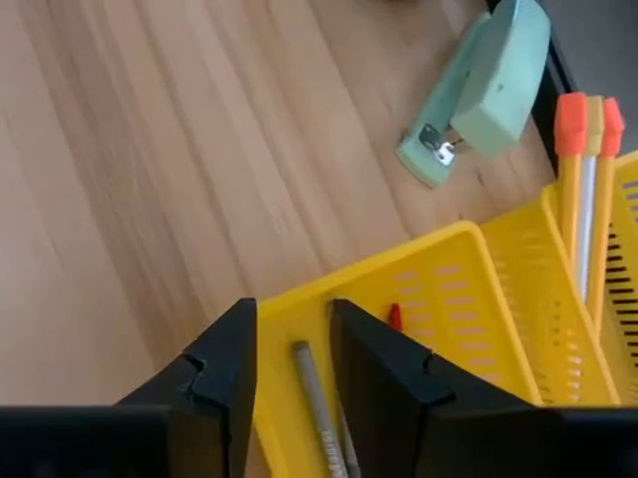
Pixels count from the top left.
| gripper line-up move for the grey pen seen at (x=317, y=397) (cm; positive means right and down) | (1.6, 7.8) |
| finger-to-yellow bin seen at (x=460, y=306) gap (cm) | 11.3 |
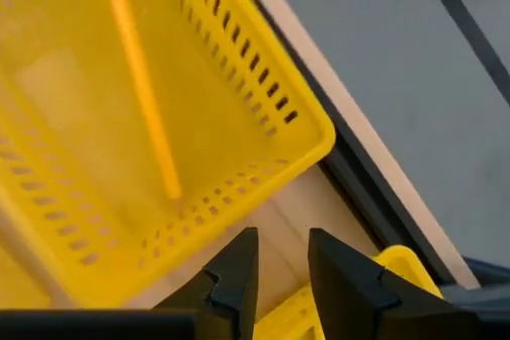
| gripper line-up move for the pencil seen at (x=145, y=96) (cm; count right and down as positive) | (-6.6, -3.9) |
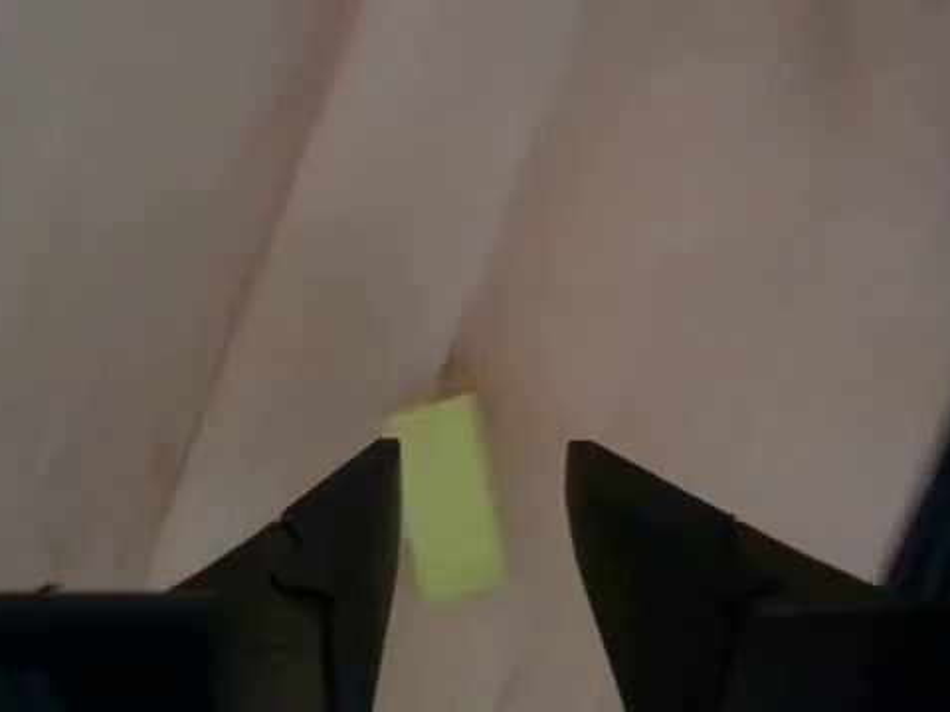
| gripper line-up move for the small yellow-green eraser (cm; use signs: + is right and down) | (-0.7, 2.8) |
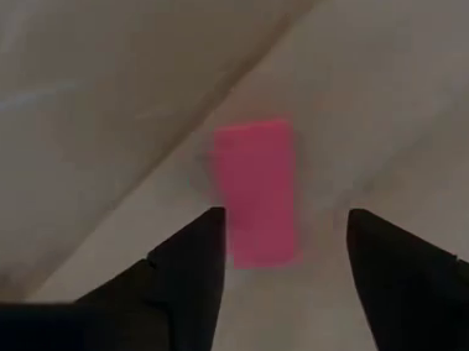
| gripper line-up move for the pink eraser (cm; use signs: + is right and down) | (-1.0, -0.7) |
